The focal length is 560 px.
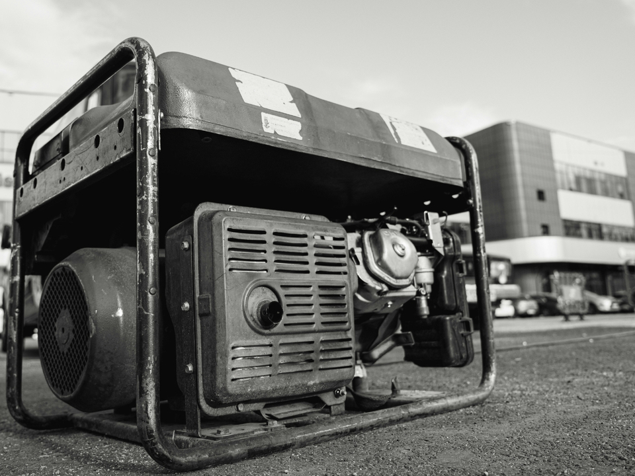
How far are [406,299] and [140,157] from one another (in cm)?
144

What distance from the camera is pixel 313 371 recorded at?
1.87 meters

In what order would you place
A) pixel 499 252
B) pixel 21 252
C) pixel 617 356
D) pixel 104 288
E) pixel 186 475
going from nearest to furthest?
pixel 186 475 < pixel 104 288 < pixel 21 252 < pixel 617 356 < pixel 499 252

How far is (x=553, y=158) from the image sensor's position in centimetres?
4007

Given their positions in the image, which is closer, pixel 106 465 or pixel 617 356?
pixel 106 465

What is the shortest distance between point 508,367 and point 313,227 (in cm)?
296

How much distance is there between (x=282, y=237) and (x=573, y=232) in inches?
1673

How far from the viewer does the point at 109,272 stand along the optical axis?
1895 mm

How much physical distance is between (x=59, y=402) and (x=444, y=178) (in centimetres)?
258

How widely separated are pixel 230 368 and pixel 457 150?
1706 mm

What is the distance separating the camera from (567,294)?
1803 centimetres

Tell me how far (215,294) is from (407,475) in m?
0.74

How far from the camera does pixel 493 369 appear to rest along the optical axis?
279 centimetres

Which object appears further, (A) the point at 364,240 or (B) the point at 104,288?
(A) the point at 364,240

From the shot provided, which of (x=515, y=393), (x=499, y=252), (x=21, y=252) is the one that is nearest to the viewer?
(x=21, y=252)

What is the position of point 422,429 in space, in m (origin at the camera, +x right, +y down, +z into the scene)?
(0.39, 0.73, 2.14)

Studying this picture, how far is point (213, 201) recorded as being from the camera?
8.05 feet

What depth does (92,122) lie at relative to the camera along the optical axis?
1996mm

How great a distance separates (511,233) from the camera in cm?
3895

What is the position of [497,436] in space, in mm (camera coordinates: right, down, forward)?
(622, 690, 1984)

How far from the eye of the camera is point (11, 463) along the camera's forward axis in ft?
5.90

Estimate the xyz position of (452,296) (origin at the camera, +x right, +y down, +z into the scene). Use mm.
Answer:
(649, 283, 2742)
